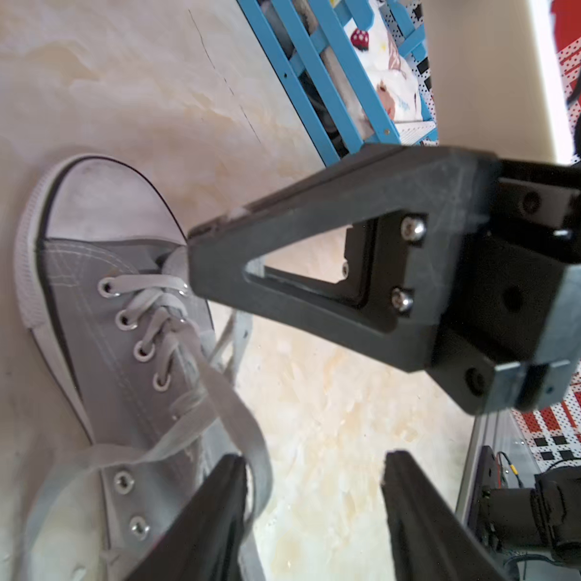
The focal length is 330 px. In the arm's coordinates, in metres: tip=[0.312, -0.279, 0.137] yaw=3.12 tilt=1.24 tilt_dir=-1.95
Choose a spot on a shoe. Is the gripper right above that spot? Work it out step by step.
Shoe: at (115, 317)
Going straight down, the gripper lands at: (139, 498)
Offset right in the image: about -0.047 m
Offset up in the image: about 0.061 m
Image right, in the arm's axes = (cos(yaw), sin(yaw)) = (cos(3.12), sin(3.12)) = (-1.000, 0.022)
Image up, in the arm's axes = (-sin(yaw), cos(yaw)) = (-0.022, -1.000)
Move = offset right * image right + offset up * image up = -0.047 * (-1.000, 0.022) + 0.061 * (-0.022, -1.000) = (0.046, -0.062) m
Goal = tip + move = (0.312, -0.279) + (0.046, -0.062) = (0.358, -0.341) m
Distance to move = sqrt(0.046^2 + (-0.062)^2) = 0.077 m
Lined up (within 0.02 m)? 0.077 >= 0.02, so no
